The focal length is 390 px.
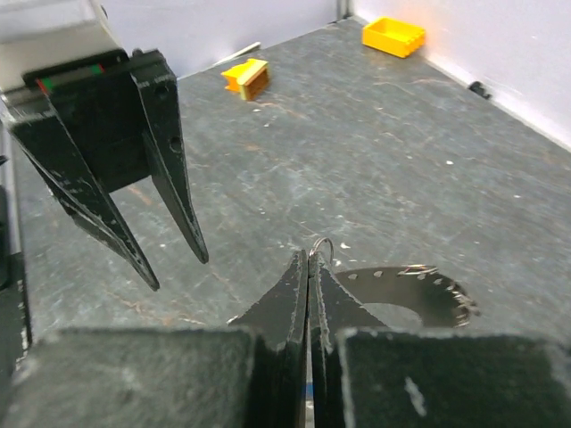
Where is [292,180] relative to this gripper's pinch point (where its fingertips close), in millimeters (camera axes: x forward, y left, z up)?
(391, -1, 64)

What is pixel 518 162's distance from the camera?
50.6 centimetres

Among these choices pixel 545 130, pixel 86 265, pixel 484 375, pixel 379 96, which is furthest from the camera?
pixel 379 96

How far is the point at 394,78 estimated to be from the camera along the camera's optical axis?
0.669 meters

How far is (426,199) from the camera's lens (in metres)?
0.487

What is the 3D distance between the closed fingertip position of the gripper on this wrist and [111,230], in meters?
0.134

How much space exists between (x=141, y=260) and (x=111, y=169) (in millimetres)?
64

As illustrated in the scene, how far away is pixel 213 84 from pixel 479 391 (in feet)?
2.483

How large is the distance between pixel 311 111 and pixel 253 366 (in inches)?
24.83

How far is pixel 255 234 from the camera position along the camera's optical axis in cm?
48.7

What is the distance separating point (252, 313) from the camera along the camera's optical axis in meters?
0.089

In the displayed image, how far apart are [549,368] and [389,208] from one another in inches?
18.52

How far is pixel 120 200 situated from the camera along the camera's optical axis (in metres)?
0.560

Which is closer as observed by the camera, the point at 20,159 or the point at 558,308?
the point at 558,308

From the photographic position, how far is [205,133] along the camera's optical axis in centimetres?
63.5

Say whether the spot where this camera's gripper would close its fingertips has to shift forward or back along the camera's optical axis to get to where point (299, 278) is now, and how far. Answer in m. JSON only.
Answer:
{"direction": "back", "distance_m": 0.037}

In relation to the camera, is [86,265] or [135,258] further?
[86,265]

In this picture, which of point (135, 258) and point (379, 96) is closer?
point (135, 258)

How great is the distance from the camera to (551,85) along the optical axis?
0.524m

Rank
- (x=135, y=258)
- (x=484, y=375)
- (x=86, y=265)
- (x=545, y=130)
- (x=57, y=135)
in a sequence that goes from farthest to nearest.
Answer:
(x=545, y=130), (x=86, y=265), (x=135, y=258), (x=57, y=135), (x=484, y=375)

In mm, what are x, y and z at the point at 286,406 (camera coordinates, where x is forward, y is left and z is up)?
(57, 0, -28)

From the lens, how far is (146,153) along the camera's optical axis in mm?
259

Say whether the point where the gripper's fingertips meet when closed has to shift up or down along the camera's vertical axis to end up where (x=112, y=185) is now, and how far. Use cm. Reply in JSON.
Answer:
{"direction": "up", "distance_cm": 3.6}

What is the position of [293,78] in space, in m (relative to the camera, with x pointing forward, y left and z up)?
(0.707, -0.015, 0.248)

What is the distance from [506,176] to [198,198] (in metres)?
0.418

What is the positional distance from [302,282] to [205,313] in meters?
0.342

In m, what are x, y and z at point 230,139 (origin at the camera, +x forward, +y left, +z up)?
(0.615, 0.085, 0.117)
